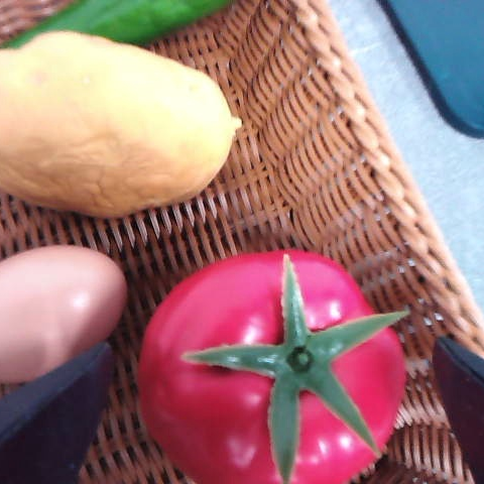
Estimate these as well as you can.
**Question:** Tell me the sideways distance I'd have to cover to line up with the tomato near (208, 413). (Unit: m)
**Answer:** left: 0.018

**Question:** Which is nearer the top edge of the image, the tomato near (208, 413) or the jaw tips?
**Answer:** the jaw tips

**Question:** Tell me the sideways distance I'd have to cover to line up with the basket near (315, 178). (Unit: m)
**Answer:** right: 0.016

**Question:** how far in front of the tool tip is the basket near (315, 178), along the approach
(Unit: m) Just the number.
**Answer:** 0.083

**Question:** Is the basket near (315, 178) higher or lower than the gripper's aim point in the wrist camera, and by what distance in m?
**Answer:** up: 0.029

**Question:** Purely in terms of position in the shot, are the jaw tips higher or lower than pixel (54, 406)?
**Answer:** higher

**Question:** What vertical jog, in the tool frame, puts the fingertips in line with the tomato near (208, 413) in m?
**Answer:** down: 0.013

